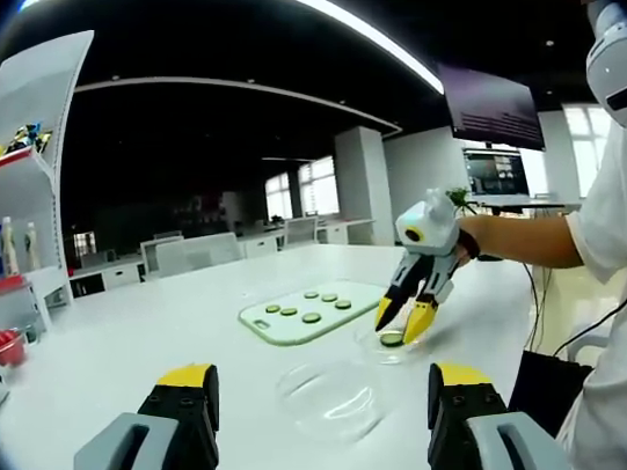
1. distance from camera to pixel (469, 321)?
It's about 29.9 centimeters away.
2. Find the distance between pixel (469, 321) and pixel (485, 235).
Close to 13.2 centimeters.
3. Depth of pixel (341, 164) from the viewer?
Roughly 494.8 centimeters.
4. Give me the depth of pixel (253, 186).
The depth is 456.0 centimeters.
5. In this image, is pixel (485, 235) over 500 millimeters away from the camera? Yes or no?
no
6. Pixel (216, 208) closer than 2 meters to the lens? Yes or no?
no
